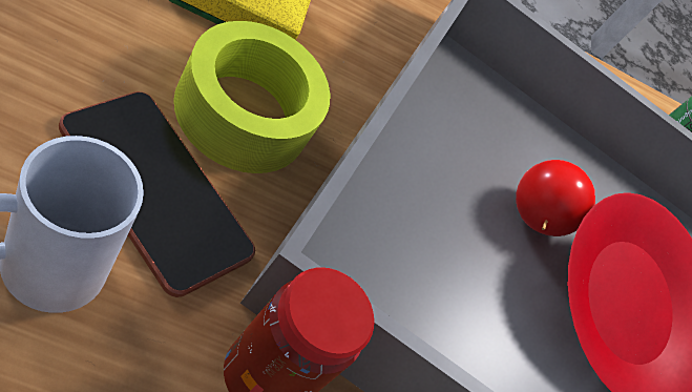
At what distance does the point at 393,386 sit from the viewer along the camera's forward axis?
0.56 metres

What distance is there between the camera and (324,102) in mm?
638

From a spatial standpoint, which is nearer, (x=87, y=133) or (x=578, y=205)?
(x=87, y=133)

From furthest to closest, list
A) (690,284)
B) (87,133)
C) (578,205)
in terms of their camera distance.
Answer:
1. (690,284)
2. (578,205)
3. (87,133)

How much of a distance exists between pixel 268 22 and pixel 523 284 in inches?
12.10

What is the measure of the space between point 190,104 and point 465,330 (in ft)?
0.89

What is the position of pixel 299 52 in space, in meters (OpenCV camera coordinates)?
(-0.037, -0.115, 0.655)

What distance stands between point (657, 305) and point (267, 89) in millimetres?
390

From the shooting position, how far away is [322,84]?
647 mm

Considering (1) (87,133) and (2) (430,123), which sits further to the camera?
(2) (430,123)

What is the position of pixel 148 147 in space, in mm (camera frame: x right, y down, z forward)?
(-143, -35, 594)

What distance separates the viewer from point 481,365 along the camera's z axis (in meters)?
0.63

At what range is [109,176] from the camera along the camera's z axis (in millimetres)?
490

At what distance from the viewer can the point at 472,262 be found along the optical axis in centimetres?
68.0

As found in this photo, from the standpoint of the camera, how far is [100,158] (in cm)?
48.1

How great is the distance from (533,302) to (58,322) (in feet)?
1.25

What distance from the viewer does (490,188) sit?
2.415ft
